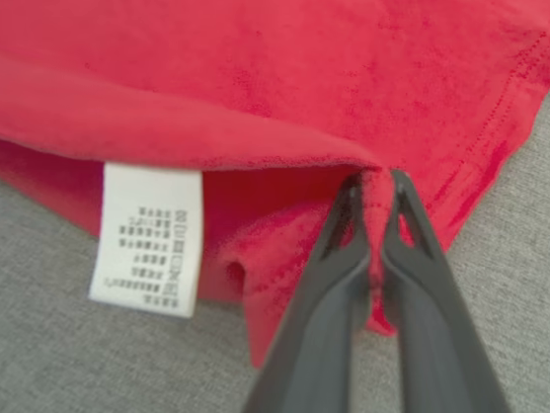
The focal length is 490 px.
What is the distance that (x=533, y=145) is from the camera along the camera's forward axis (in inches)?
7.15

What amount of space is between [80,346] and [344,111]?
11.5 cm

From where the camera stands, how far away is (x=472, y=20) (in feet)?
0.633

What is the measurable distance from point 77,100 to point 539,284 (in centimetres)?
15.6

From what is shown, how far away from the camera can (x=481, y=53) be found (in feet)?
0.615

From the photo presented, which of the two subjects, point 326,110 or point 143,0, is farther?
point 143,0

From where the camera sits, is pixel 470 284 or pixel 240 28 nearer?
pixel 470 284

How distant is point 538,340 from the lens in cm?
14.9

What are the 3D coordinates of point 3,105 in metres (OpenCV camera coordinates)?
(-0.079, -0.030, 0.155)

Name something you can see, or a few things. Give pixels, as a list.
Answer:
- small white label (146, 237)

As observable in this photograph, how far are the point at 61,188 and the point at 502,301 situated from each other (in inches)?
5.87

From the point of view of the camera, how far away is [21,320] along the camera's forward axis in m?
0.163

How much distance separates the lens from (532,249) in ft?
0.531

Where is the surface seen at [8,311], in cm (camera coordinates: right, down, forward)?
(-7.9, 3.1, 16.4)

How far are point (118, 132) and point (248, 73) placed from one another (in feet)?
0.235

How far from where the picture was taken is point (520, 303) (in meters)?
0.154

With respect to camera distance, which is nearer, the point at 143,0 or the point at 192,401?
the point at 192,401

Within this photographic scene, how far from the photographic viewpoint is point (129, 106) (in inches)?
5.60
